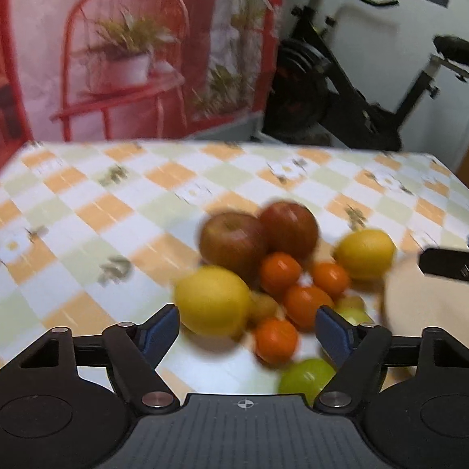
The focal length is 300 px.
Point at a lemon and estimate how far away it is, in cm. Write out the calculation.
Position in the image: (213, 302)
Endpoints: (173, 301), (251, 301)
Span in the image = 251 - 173 = 78 px
Actual span ≈ 6.0 cm
Distance = focal length × actual span / span in the image = 300 × 6.0 / 78 = 23.1 cm
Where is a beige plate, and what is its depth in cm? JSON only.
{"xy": [419, 300], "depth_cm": 28.7}
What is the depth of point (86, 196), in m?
0.354
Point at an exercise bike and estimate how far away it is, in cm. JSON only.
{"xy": [300, 99], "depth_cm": 130.4}
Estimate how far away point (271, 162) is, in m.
0.466
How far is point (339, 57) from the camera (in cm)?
131.7
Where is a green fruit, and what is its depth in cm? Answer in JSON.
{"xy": [307, 377], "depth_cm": 18.6}
